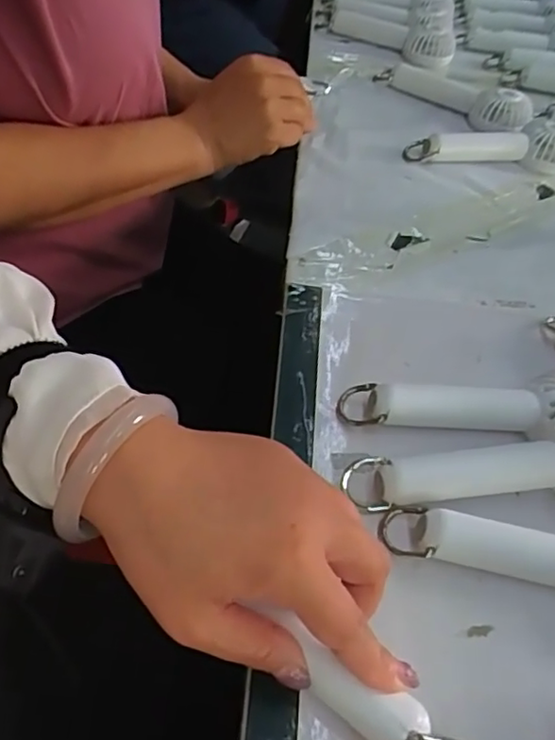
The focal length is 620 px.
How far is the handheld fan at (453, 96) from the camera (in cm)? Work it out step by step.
Endpoints: (373, 79), (532, 117)
Real size ≈ 16.8 cm
Size in the image = √((532 − 373)² + (117 − 79)²) = 163 px
Distance from the camera = focal length × real size ÷ size in the image = 620 × 16.8 ÷ 163 = 63.9 cm
